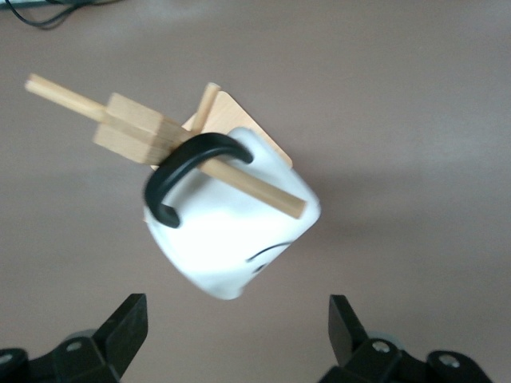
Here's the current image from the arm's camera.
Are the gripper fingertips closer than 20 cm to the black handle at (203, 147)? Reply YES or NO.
YES
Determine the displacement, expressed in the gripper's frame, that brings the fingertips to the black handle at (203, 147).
left by 1.9 cm, up by 8.7 cm and forward by 0.7 cm
